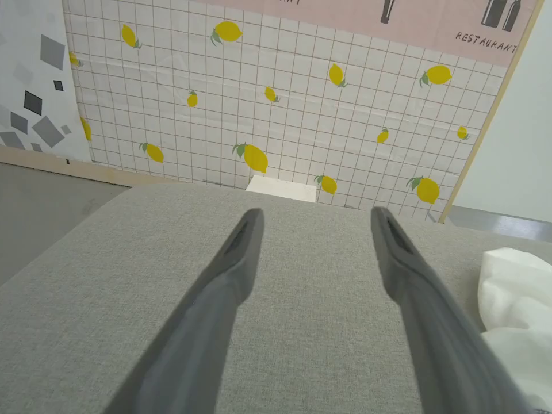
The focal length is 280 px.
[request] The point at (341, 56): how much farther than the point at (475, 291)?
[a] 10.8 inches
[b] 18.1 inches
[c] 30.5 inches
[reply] [b]
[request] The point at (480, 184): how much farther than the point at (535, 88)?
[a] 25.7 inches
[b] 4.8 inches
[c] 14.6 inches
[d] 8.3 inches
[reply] [d]
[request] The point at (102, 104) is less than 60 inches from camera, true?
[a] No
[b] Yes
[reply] [b]
